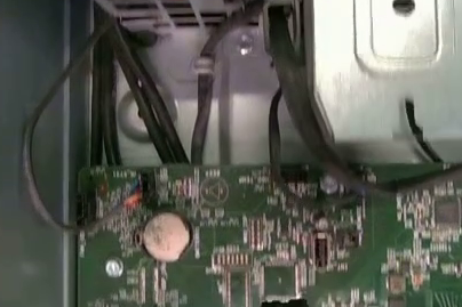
Is the breadth of the round silvery coin battery smaller than 4 centimetres? Write 1 for yes and 0 for no.
1
Depth estimate for the folded sheet-metal drive cage, please. (Unit: cm)
about 12.1 centimetres
distance the folded sheet-metal drive cage at (x=401, y=23) and the green motherboard at (x=441, y=241)
(Unit: cm)
about 12.0 centimetres
